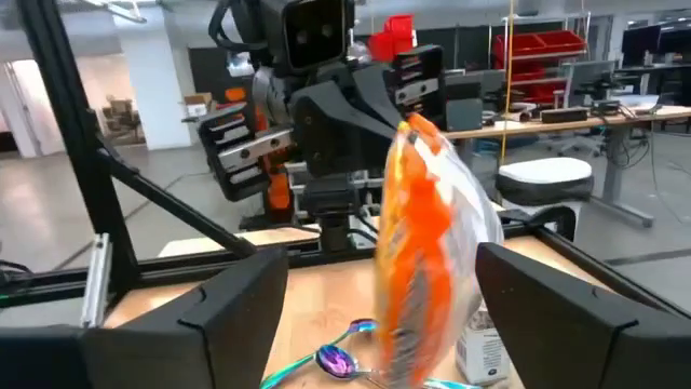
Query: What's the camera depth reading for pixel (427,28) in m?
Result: The estimated depth of pixel (427,28) from the camera is 4.71m.
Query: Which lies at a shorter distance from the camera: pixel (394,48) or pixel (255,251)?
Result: When pixel (394,48) and pixel (255,251) are compared by distance to the camera, the closer is pixel (255,251).
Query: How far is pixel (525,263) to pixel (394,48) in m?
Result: A straight line from pixel (525,263) to pixel (394,48) would be 2.23m long.
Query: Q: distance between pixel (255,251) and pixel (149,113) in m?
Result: A straight line from pixel (255,251) to pixel (149,113) would be 5.15m long.
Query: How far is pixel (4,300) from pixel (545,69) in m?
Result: Going straight from pixel (4,300) to pixel (545,69) covers 5.18m.
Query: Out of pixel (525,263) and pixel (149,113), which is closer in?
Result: Of pixel (525,263) and pixel (149,113), nearest the camera position is pixel (525,263).
